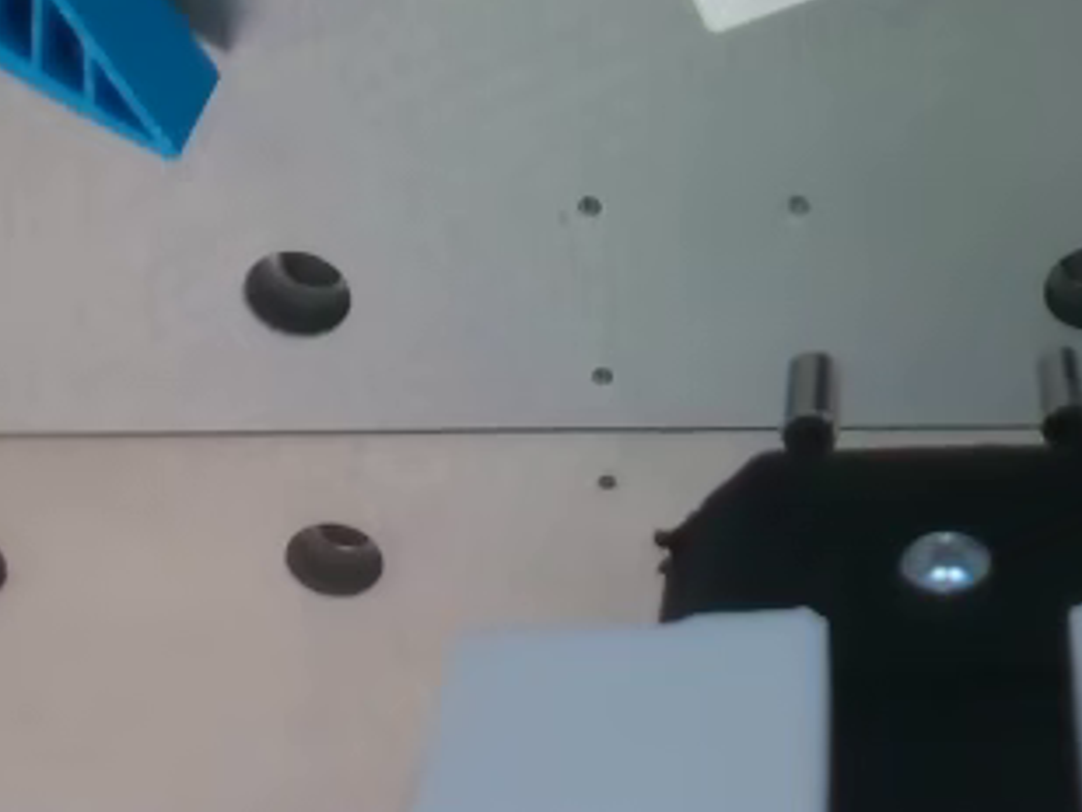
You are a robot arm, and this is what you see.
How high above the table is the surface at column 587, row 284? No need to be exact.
0cm
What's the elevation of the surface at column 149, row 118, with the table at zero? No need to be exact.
3cm
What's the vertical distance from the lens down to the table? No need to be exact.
31cm
